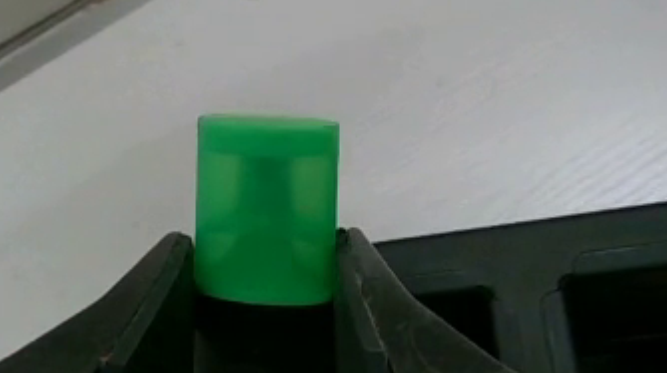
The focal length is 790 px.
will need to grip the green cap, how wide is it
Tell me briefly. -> Close to 1.0 inches.
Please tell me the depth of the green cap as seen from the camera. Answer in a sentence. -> I'd estimate 5.2 inches.
